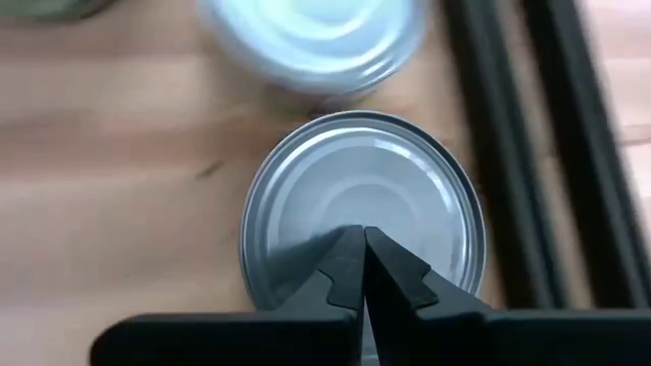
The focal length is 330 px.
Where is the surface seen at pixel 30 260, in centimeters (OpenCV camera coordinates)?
(-9.7, 2.6, 11.0)

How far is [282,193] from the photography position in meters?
0.11

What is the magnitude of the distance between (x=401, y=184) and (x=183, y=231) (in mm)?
80

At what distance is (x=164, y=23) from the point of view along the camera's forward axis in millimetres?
132

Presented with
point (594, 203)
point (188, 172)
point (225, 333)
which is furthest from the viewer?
point (594, 203)

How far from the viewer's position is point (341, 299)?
0.06 meters

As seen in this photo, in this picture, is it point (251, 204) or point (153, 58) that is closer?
point (251, 204)

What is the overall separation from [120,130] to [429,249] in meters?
0.12

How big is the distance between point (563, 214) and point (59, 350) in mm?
204

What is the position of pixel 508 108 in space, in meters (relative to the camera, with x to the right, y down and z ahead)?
(0.079, -0.032, 0.141)

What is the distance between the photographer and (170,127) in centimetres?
12.6

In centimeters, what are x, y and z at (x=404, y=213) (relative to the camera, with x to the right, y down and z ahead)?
(2.7, 1.0, 11.4)

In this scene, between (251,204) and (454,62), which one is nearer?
(251,204)

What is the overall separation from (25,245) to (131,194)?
0.04m

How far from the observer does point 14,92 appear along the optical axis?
117 mm

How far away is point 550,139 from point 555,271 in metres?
0.06

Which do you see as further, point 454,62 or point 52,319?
point 454,62

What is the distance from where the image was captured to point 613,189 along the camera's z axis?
0.15 meters

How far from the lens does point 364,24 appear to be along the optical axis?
11.6 cm

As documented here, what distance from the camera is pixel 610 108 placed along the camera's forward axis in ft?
0.52

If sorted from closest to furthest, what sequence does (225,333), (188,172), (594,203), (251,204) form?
1. (225,333)
2. (251,204)
3. (188,172)
4. (594,203)

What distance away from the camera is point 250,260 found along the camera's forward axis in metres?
0.10

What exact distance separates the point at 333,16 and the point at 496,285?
5.05 inches
